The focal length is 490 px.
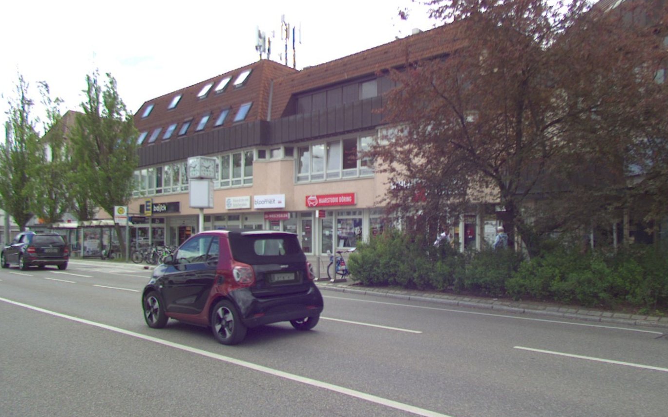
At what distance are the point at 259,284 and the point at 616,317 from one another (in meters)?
6.87

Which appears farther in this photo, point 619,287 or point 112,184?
point 112,184

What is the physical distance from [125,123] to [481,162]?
89.3 feet

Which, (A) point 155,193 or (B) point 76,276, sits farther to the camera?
(A) point 155,193

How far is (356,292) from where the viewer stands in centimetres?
616

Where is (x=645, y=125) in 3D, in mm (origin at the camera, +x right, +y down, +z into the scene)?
(6678, -1726, 10487)

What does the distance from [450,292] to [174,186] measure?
31.1 metres

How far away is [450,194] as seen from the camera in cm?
1344

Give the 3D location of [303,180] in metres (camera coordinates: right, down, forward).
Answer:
(-1.80, -1.63, 29.74)

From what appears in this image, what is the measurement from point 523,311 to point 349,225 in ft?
59.9

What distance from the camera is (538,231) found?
1229 centimetres

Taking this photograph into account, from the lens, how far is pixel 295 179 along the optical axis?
29.9m

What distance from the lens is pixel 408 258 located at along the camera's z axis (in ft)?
44.1

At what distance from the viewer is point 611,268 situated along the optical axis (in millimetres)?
9184

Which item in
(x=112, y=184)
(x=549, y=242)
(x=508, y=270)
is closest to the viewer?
(x=508, y=270)

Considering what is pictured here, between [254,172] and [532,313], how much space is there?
23.2m

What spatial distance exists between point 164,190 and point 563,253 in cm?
3319

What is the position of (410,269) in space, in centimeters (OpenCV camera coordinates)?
(206, 161, 1305)

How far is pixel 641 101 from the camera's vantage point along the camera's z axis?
31.2 feet

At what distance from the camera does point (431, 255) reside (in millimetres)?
15004

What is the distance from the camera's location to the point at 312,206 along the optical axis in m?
28.6

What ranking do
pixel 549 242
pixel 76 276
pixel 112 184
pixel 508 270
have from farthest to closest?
pixel 112 184 > pixel 76 276 > pixel 549 242 > pixel 508 270

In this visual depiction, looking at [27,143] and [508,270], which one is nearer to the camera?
[508,270]
